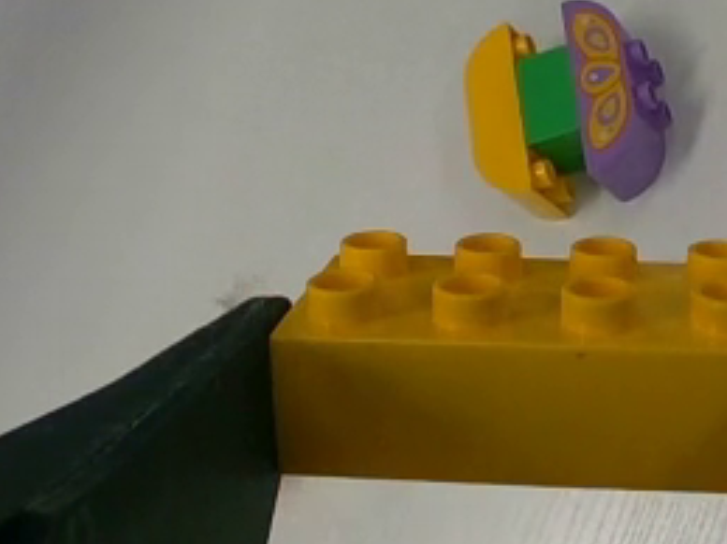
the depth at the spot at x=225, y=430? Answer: 0.125 metres
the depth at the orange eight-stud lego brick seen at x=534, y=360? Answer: 0.127 metres
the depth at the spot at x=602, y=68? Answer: 0.341 metres
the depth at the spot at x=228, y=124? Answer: 0.468 metres
